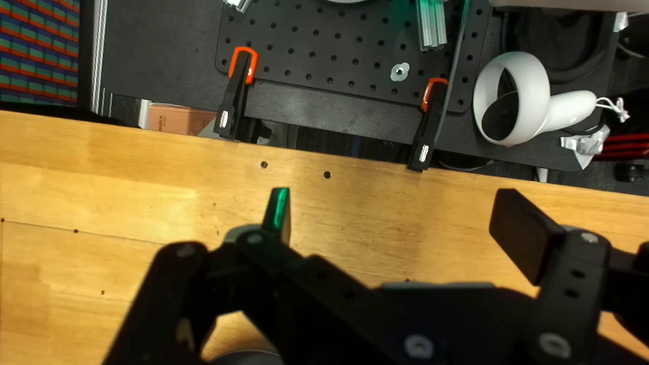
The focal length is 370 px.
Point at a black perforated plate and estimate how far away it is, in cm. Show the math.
Location: (330, 46)
Edge pixels: (216, 52), (454, 52)
Size in pixels = 454 - 216 = 238 px
Actual size ≈ 28.7 cm
Depth = focal length * actual size / size in pixels = 370 * 28.7 / 238 = 44.6 cm
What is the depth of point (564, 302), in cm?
7.9
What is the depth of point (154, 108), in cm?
89.9
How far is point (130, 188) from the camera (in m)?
0.499
